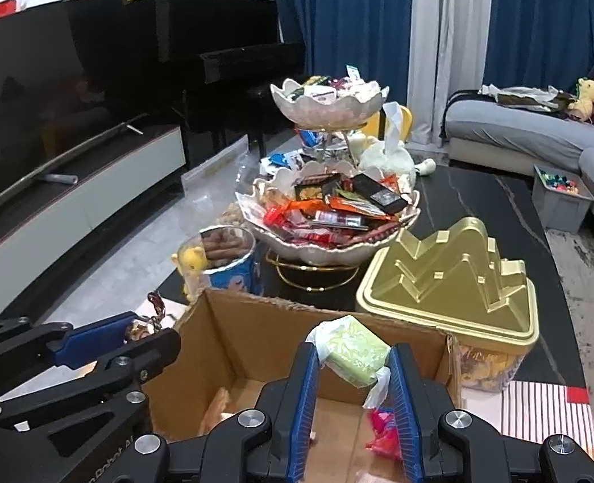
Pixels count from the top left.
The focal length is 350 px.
### Tell me how far into the scene the green wrapped snack located at (353,349) sits, measured from the camera.
(1) 0.118 m (2) 0.032 m (3) 0.061 m (4) 0.017 m
(1) 0.118 m

### Estimate depth: the spot at (420,293).
(1) 0.908 m (2) 1.478 m (3) 0.342 m (4) 0.558 m
(3) 0.342 m

### How far back is the spot at (192,158) relative to the spot at (201,280), as seen by the camera?
(1) 1.431 m (2) 0.979 m (3) 2.091 m
(1) 1.431 m

